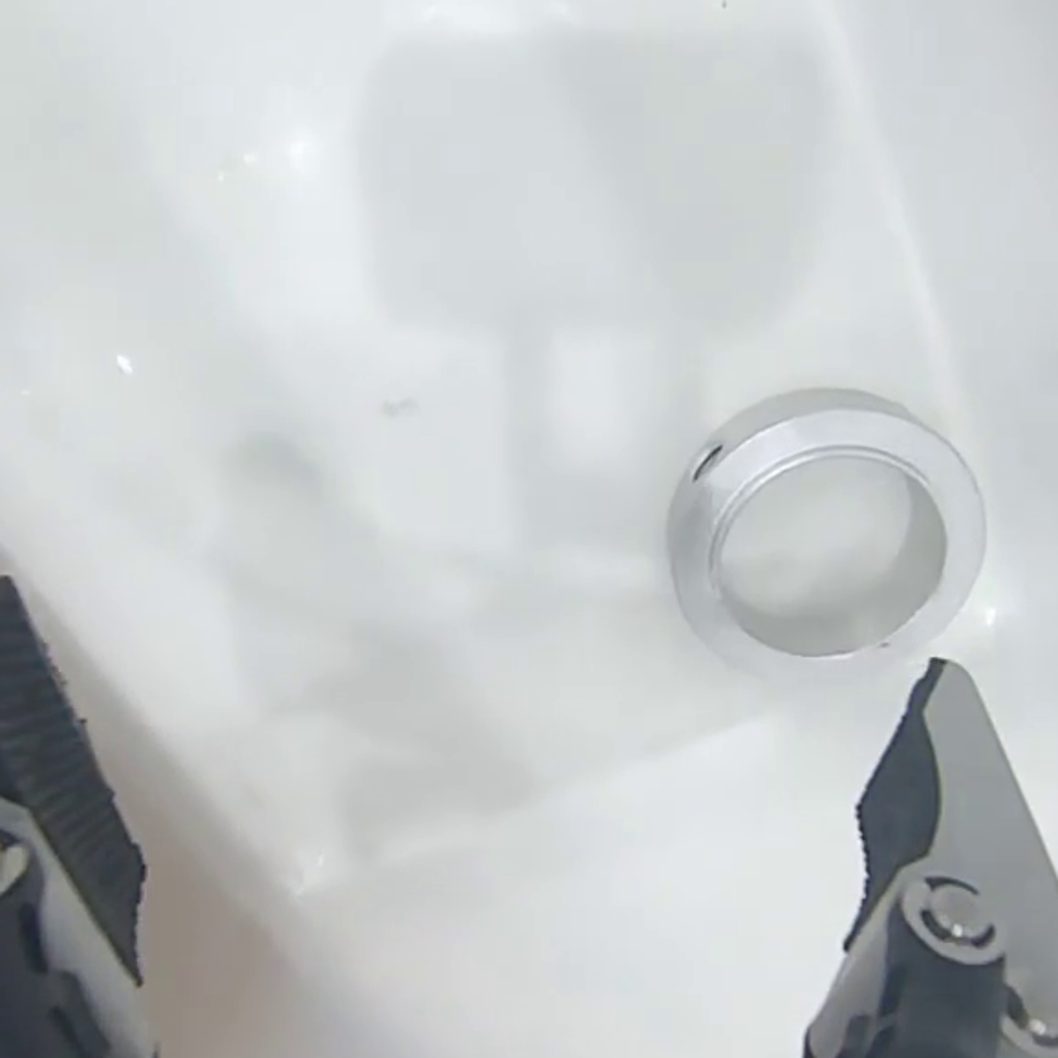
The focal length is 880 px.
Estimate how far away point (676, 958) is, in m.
0.205
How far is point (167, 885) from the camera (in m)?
0.187
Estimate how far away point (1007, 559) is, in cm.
15.3
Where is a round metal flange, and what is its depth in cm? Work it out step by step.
Location: (916, 542)
Edge pixels: (669, 546), (981, 508)
Apparent size = √((981 - 669)² + (546 - 508)²) = 314 px
Physical size ≈ 4.9 cm
Distance from the camera = focal length · physical size / apparent size = 880 · 4.9 / 314 = 13.7 cm
